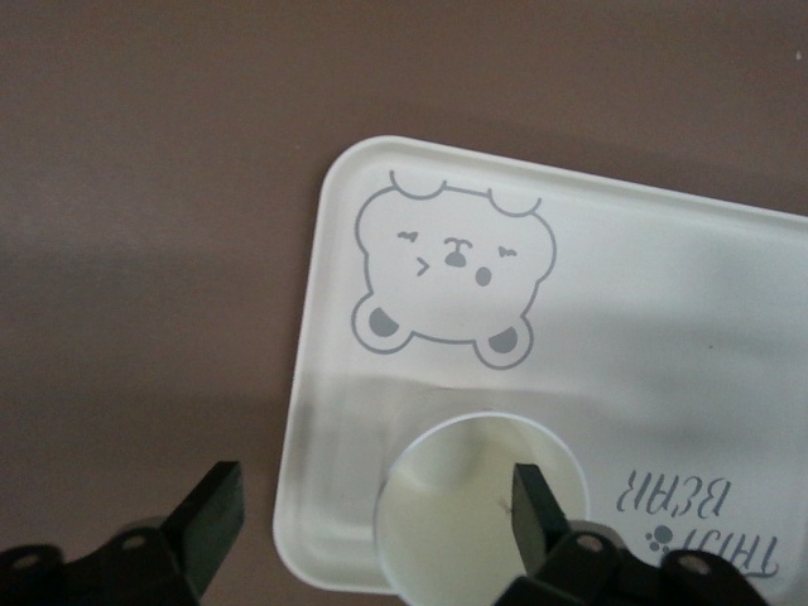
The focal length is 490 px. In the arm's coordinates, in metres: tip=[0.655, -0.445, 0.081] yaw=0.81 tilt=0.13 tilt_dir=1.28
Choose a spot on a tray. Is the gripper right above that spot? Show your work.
Tray: at (626, 316)
Where the gripper would land: (368, 429)
Gap right in the image ≈ 0.138 m
Gap up in the image ≈ 0.052 m
Image right, in the arm's axes = (cos(yaw), sin(yaw)) = (cos(0.81), sin(0.81)) = (0.689, 0.724)
Image up, in the arm's axes = (-sin(yaw), cos(yaw)) = (-0.724, 0.689)
Move = gap right * image right + gap up * image up = 0.138 * (0.689, 0.724) + 0.052 * (-0.724, 0.689) = (0.057, 0.136) m
Target = tip + move = (0.655, -0.445) + (0.057, 0.136) = (0.712, -0.309) m
Distance to move = sqrt(0.057^2 + 0.136^2) = 0.147 m
Lined up (within 0.02 m)? 0.147 >= 0.02, so no
